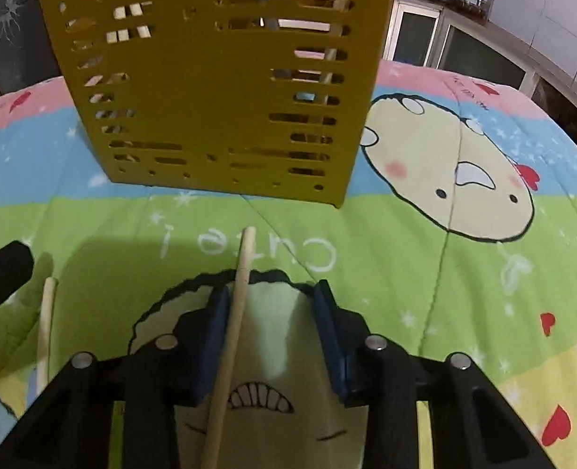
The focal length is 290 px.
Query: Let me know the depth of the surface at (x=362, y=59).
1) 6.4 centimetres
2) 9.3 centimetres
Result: 2
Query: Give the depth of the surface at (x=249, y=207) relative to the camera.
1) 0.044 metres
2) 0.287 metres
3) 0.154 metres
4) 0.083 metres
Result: 3
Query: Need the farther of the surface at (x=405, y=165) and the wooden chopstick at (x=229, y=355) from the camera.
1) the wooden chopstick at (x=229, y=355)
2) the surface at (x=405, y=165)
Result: 2
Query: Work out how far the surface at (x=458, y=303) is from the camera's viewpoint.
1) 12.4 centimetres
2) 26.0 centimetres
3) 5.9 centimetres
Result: 1
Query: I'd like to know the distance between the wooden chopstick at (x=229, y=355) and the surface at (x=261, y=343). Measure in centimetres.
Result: 1.4 centimetres
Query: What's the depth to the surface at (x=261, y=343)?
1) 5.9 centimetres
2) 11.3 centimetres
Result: 2
